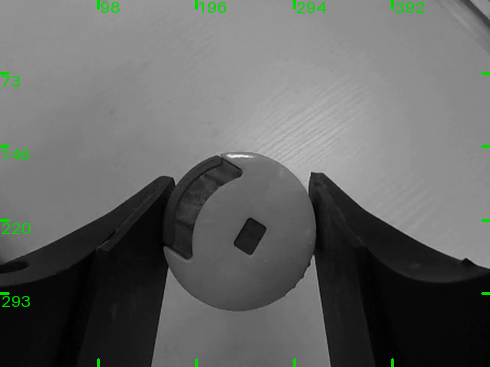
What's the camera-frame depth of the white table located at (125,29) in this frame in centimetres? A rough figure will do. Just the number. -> 31
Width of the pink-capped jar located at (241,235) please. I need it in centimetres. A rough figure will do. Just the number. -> 4
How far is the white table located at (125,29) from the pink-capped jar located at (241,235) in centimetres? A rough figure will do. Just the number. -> 24
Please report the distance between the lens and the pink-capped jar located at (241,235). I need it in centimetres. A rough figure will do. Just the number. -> 12
